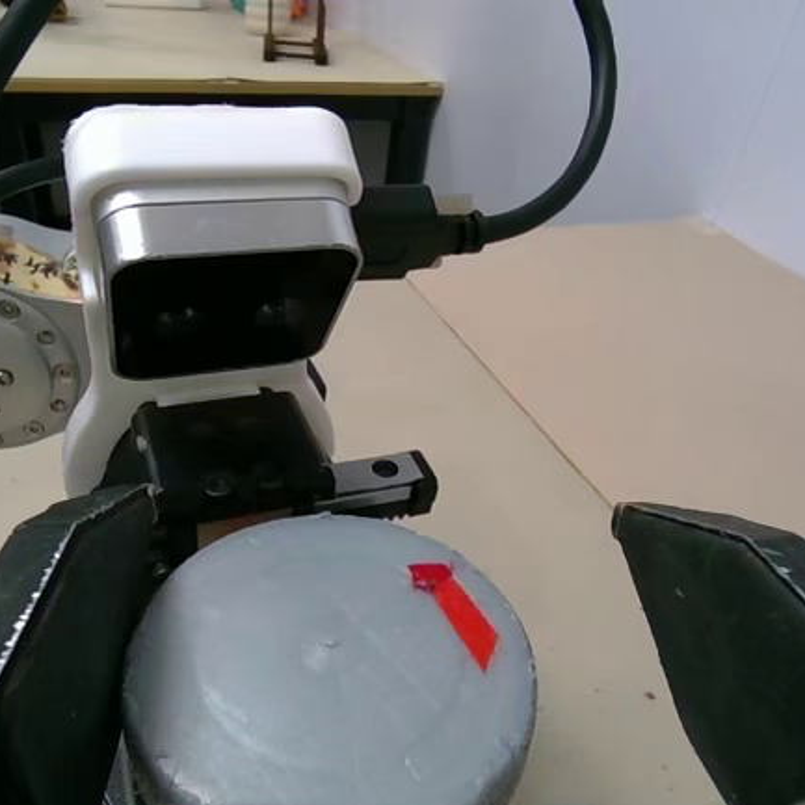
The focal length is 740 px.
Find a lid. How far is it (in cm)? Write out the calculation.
Pixel: (329, 672)
Edges: (133, 643), (535, 707)
Size in pixels = sqrt((535 - 133)^2 + (707 - 643)^2) = 407 px
True size ≈ 4.6 cm
Distance from the camera = focal length * true size / size in pixels = 740 * 4.6 / 407 = 8.4 cm
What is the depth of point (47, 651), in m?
0.06
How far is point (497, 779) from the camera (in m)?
0.07
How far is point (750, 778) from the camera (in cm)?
7.3
